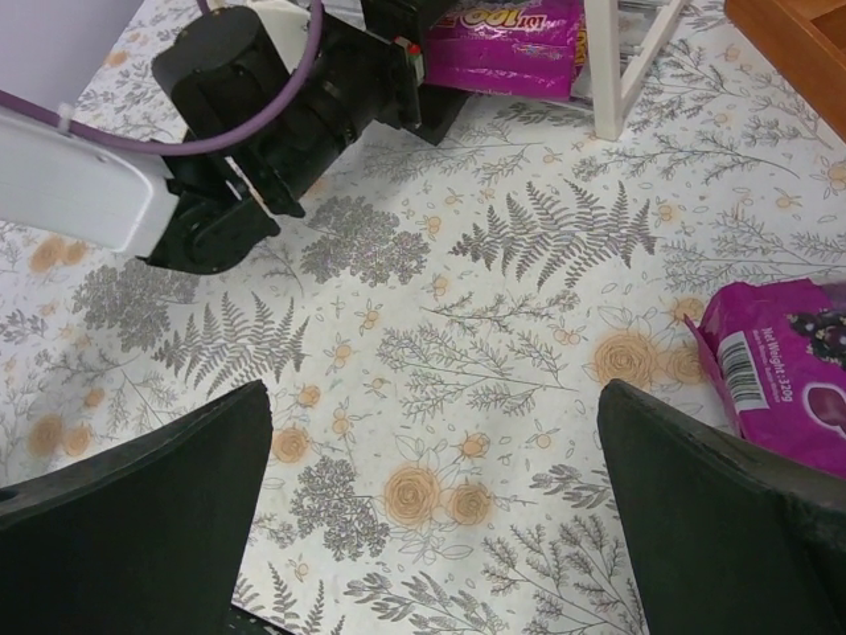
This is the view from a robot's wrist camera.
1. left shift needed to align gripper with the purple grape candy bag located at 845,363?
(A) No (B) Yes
(A) No
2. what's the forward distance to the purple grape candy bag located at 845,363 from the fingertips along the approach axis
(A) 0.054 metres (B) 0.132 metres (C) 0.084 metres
(C) 0.084 metres
